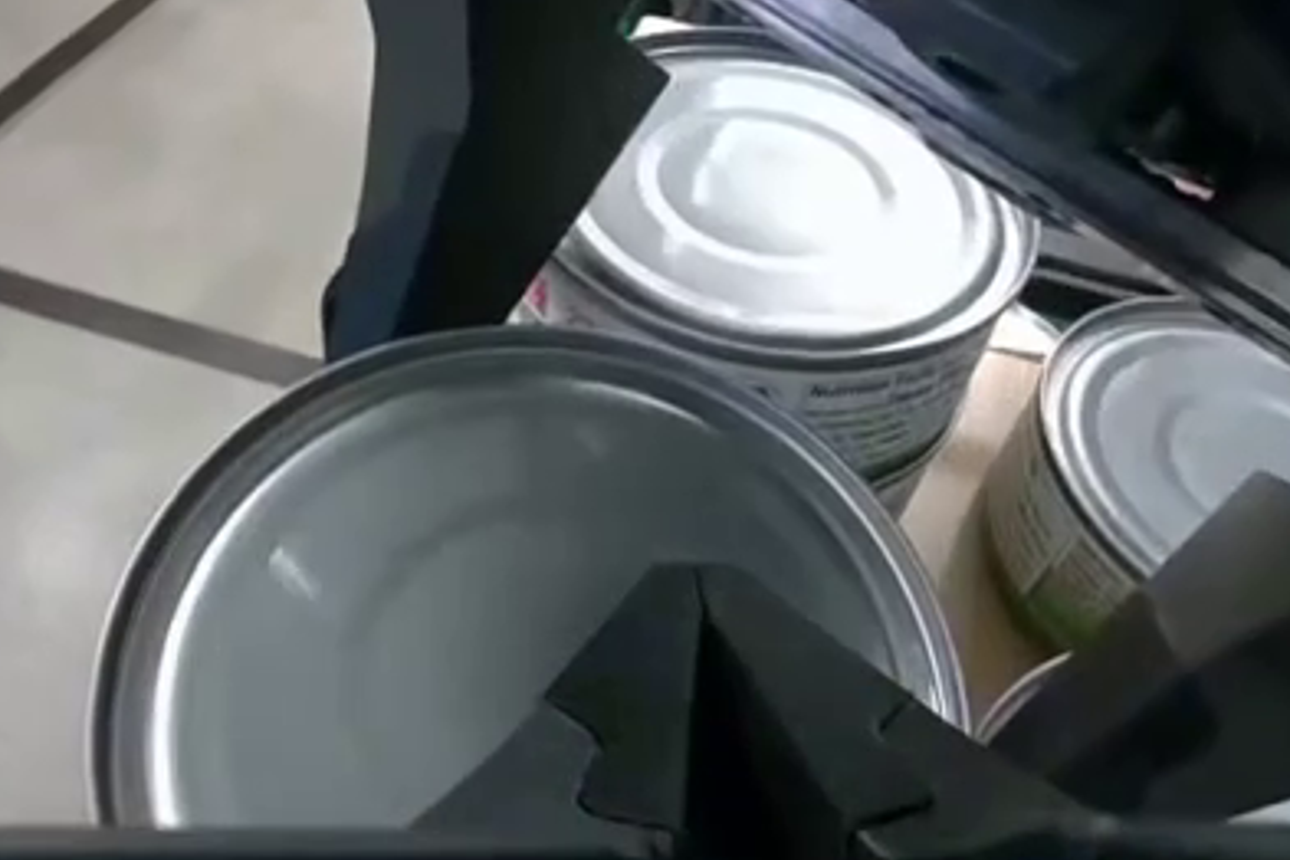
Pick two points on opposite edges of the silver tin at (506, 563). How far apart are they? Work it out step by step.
True size ≈ 8.4 cm
Opposite edges: (106, 635), (872, 499)
Size in pixels = √((872 - 106)² + (635 - 499)²) = 778 px
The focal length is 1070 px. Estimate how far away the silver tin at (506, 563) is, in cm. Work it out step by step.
Depth = focal length × true size / size in pixels = 1070 × 8.4 / 778 = 11.6 cm
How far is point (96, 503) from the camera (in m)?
1.350
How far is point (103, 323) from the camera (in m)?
1.547
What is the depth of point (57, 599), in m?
1.256
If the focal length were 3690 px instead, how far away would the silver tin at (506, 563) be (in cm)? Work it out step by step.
Depth = focal length × true size / size in pixels = 3690 × 8.4 / 778 = 39.8 cm
